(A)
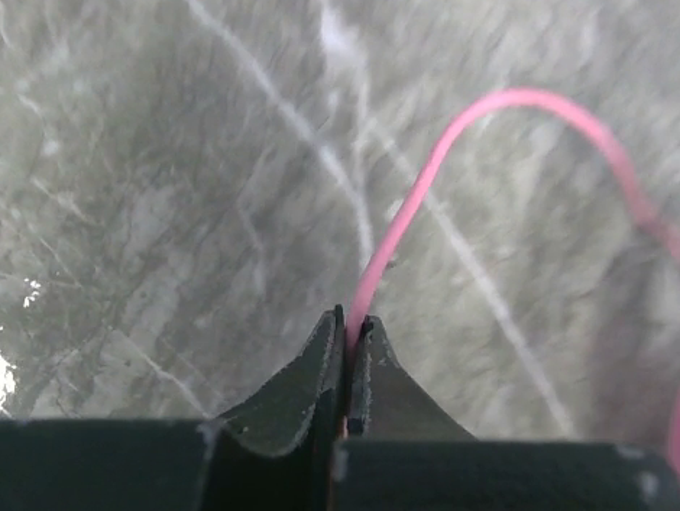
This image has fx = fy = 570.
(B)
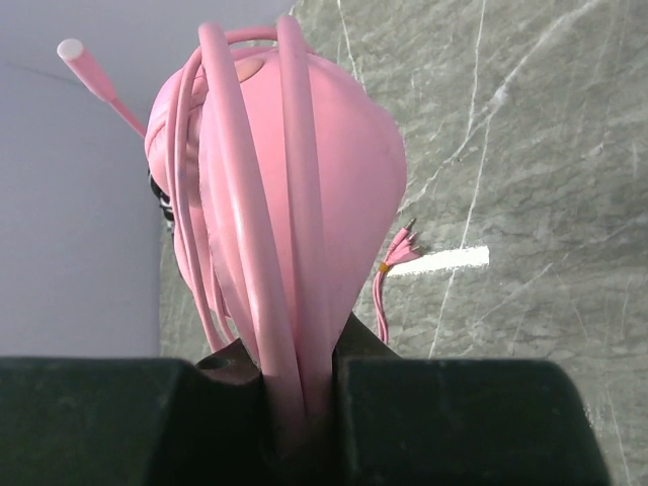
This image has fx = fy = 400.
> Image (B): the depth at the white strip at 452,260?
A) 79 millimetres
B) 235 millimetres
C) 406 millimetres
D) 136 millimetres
C) 406 millimetres
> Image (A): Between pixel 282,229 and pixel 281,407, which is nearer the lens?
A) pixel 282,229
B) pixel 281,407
B) pixel 281,407
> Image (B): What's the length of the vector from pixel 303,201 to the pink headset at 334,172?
15 millimetres
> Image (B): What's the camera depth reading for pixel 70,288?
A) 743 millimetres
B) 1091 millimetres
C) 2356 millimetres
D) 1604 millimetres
A) 743 millimetres
